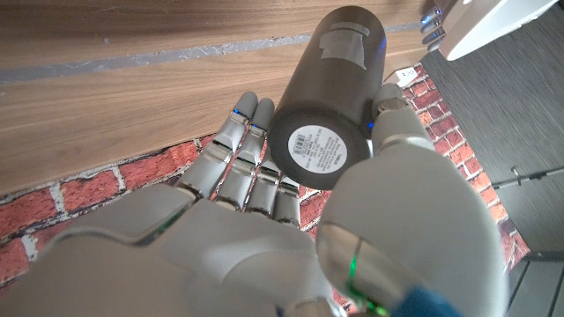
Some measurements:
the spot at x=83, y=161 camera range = 39.5 cm.
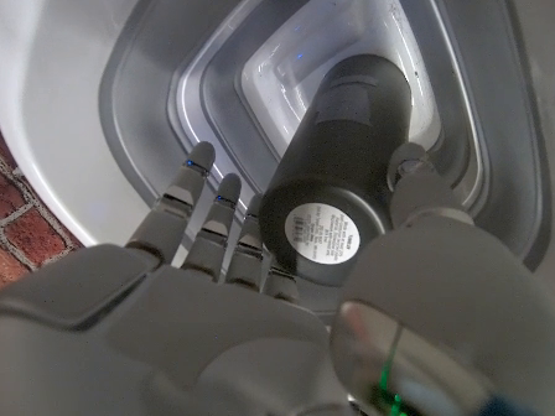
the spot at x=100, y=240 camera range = 16.6 cm.
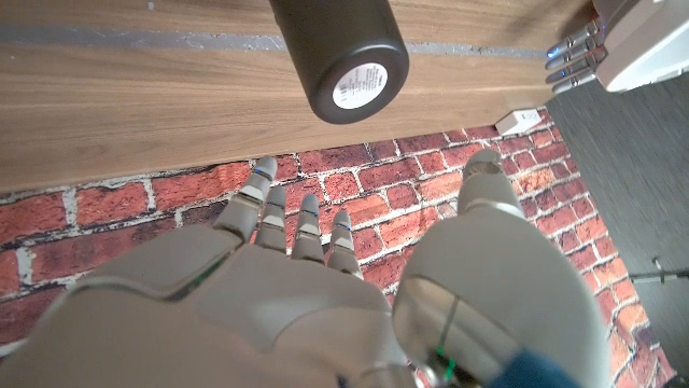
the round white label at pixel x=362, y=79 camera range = 15.5 cm.
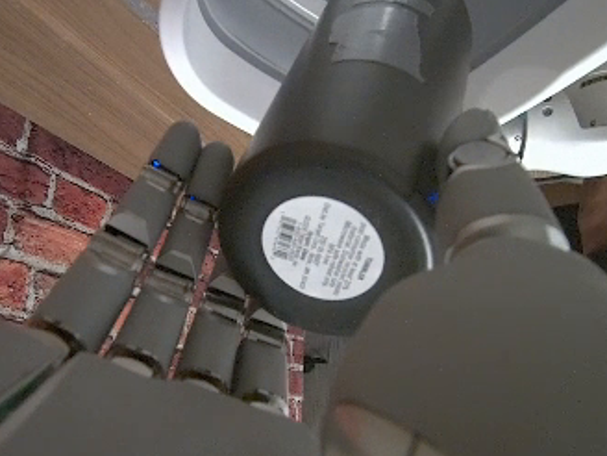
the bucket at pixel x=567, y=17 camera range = 27.8 cm.
